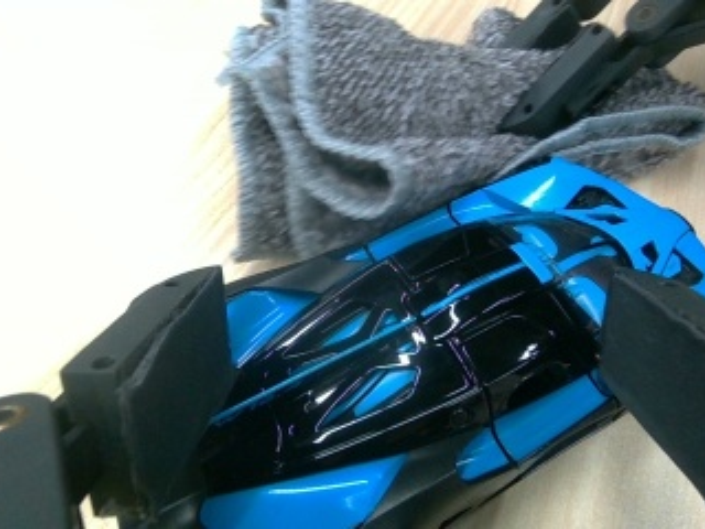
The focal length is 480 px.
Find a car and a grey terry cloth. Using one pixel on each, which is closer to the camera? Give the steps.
Car: pixel (415, 344), depth ≈ 9.6 cm
Grey terry cloth: pixel (369, 104), depth ≈ 12.5 cm
Depths: 9.6 < 12.5
Closer: car
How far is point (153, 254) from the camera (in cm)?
14.8
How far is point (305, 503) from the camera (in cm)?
8.3
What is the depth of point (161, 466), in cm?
6.6
